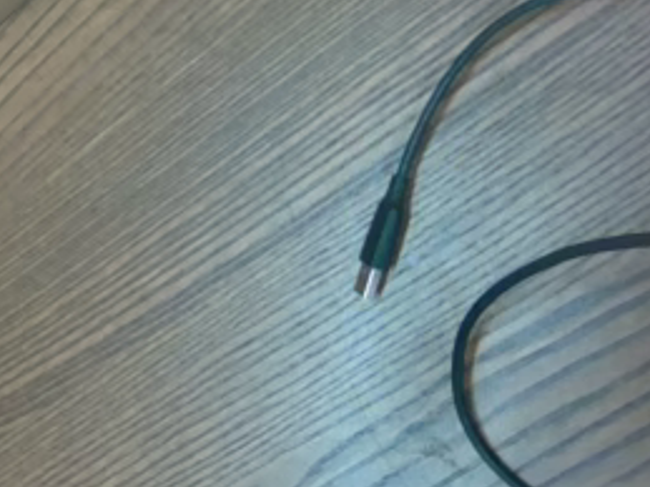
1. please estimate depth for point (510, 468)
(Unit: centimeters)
32.3 centimetres
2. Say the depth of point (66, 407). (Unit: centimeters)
37.1 centimetres
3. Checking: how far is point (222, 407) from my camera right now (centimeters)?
35.2 centimetres
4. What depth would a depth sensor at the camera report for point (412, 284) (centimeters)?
33.6 centimetres
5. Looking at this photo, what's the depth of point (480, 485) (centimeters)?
32.6 centimetres
